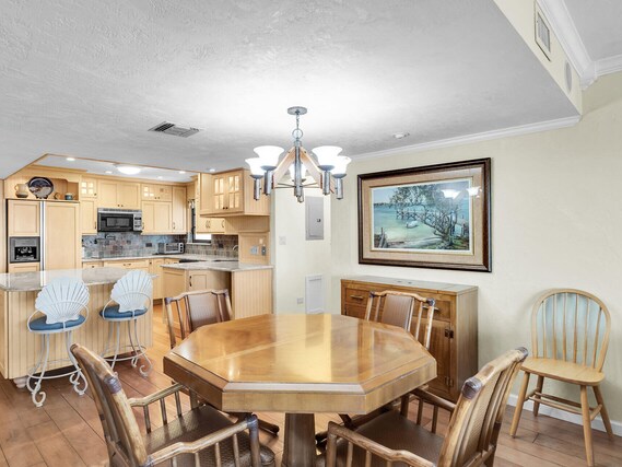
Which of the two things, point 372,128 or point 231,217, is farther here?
point 231,217

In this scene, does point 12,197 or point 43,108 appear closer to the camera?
point 43,108

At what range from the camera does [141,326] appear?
4.03 meters

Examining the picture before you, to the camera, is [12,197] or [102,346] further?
[12,197]

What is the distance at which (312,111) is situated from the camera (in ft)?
8.15

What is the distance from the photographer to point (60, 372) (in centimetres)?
367

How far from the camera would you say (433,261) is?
3509 mm

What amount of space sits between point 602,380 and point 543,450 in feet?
1.91

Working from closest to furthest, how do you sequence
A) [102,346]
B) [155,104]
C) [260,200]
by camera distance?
[155,104] < [102,346] < [260,200]

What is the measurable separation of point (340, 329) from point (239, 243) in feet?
12.5

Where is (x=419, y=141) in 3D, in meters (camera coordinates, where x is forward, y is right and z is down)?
(3.45, 0.96, -0.82)

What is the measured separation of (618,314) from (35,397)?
438 cm

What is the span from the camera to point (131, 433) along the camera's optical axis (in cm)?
117

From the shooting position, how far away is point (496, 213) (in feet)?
10.4

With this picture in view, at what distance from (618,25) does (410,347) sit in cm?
207

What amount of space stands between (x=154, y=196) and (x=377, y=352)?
246 inches

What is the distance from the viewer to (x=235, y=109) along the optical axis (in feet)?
7.99

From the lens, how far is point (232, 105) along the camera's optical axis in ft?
7.71

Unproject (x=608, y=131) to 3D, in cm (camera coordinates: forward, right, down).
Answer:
(265, 199, -68)

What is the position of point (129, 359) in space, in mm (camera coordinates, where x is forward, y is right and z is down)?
(3940, -1901, 1315)

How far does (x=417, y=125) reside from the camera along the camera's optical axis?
9.54 ft

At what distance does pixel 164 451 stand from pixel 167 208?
6525mm

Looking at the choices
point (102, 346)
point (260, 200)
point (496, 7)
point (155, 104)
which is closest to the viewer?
point (496, 7)
